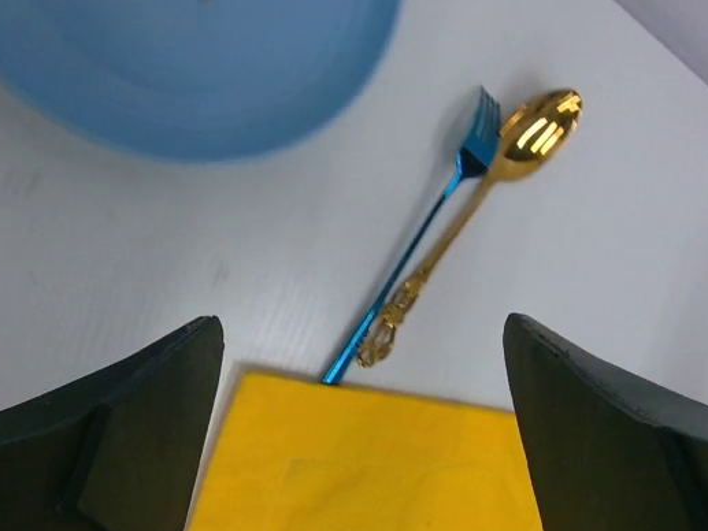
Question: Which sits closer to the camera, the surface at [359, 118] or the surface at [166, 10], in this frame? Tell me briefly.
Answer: The surface at [166, 10], I think.

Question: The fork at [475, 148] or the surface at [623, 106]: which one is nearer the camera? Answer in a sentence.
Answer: Pretty sure it's the fork at [475, 148].

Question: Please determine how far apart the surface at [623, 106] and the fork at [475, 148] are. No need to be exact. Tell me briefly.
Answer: About 15cm apart.

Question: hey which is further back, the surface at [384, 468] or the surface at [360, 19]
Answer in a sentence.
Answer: The surface at [384, 468] is the farther one.

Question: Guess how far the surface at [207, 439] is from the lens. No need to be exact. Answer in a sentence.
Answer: That's 27cm.

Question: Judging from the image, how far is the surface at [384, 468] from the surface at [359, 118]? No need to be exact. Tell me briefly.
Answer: Looks like 21cm.

